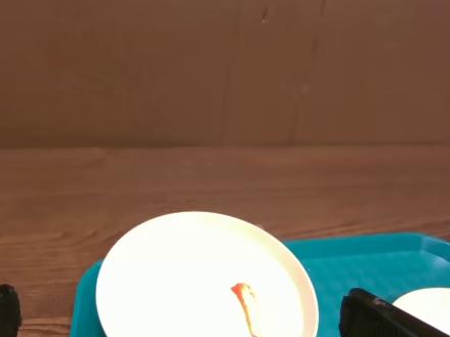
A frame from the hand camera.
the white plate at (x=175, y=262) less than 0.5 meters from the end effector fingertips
yes
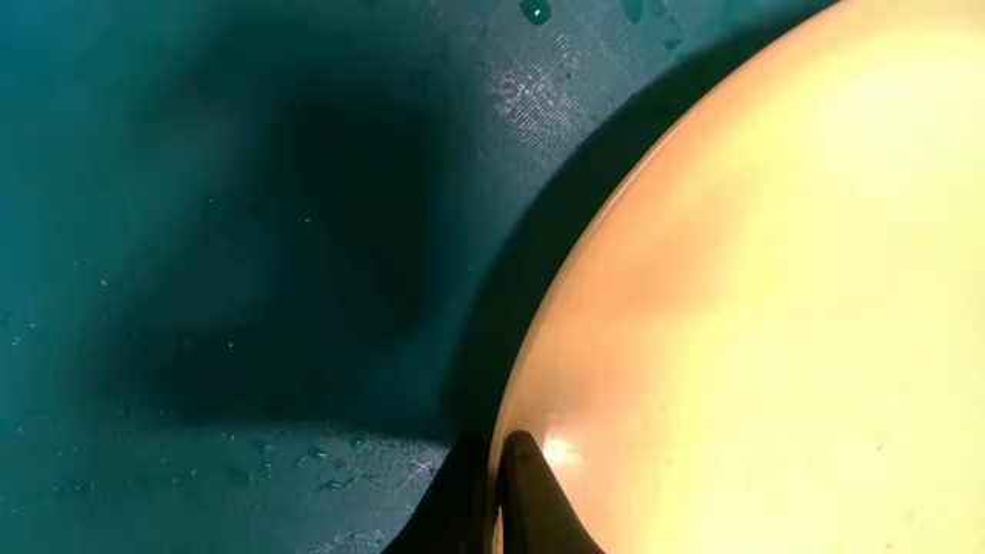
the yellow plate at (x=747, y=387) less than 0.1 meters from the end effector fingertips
yes
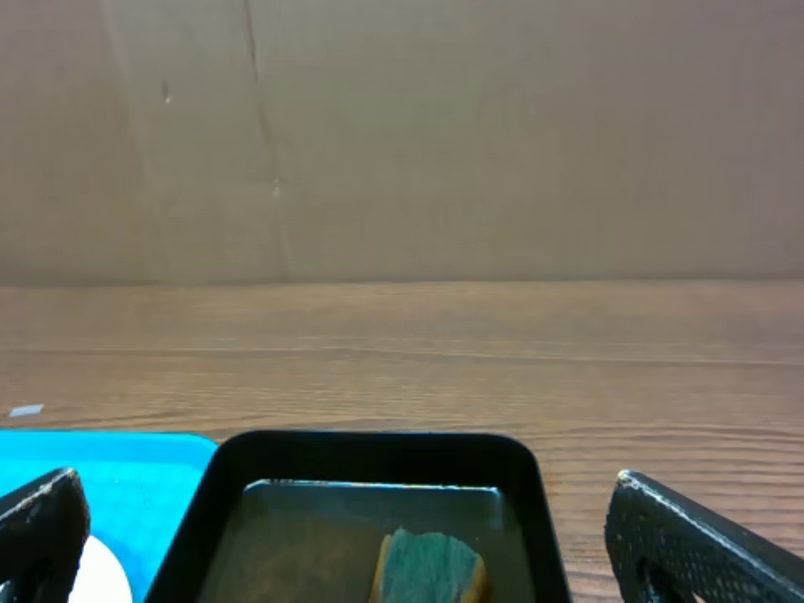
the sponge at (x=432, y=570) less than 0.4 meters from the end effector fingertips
yes
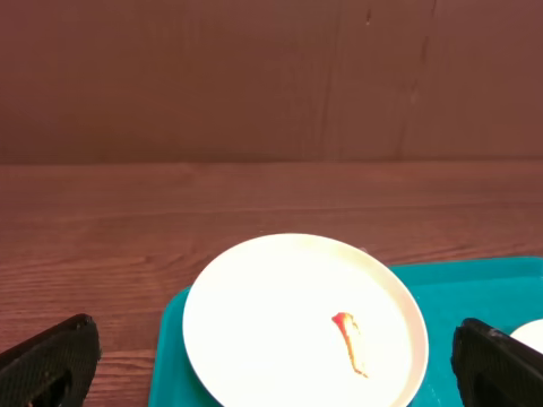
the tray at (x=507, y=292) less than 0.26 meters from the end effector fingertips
no
